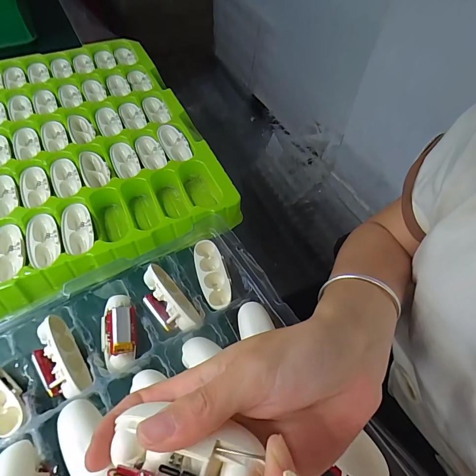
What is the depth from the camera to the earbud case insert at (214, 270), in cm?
27.8
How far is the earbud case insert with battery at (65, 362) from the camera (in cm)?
23.6
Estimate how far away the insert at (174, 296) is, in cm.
26.0
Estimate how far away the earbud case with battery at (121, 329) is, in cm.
24.7
